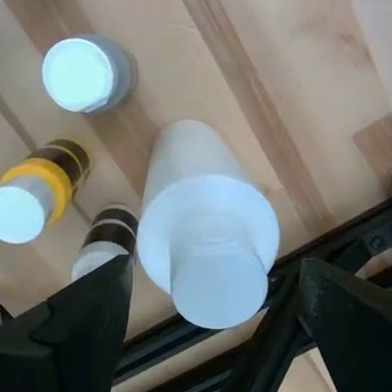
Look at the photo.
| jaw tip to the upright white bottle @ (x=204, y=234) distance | 1.2 centimeters |
